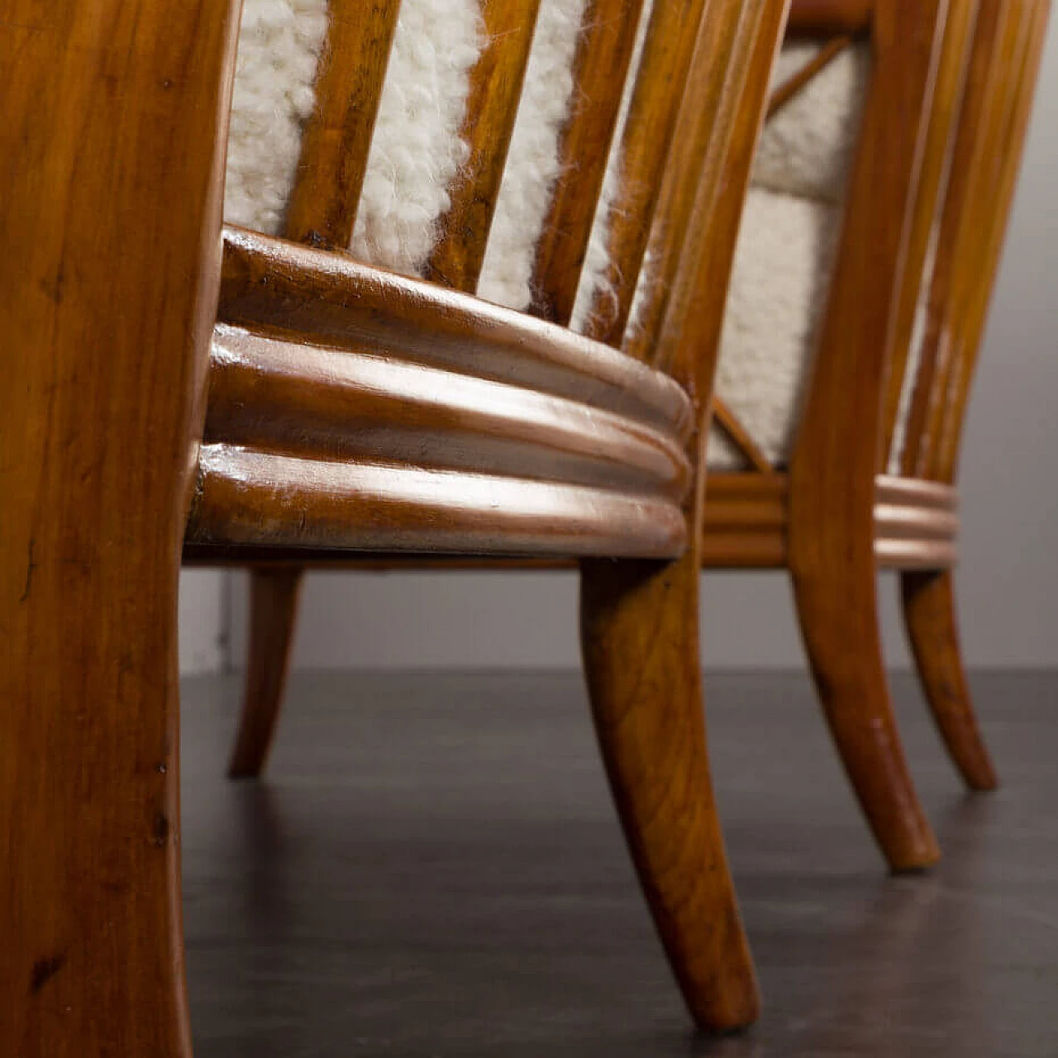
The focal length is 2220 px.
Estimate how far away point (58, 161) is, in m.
1.093
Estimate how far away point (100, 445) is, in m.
1.105
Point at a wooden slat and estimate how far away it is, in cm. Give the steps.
Pixel: (420, 512)
Edge pixels: (196, 495), (683, 529)
Apparent size = sqrt((683 - 196)**2 + (529 - 495)**2) = 488 px
Actual size ~ 30.0 cm
Depth = focal length * actual size / apparent size = 2220 * 30.0 / 488 = 136.5 cm
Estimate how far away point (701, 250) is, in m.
1.832
